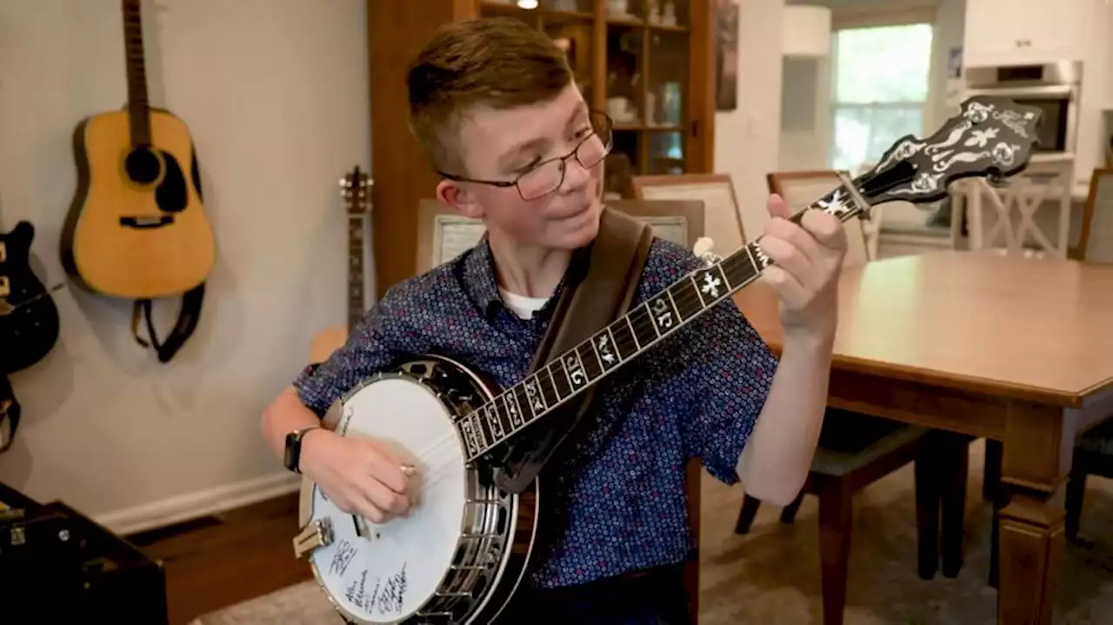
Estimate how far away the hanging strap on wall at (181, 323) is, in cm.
256.6
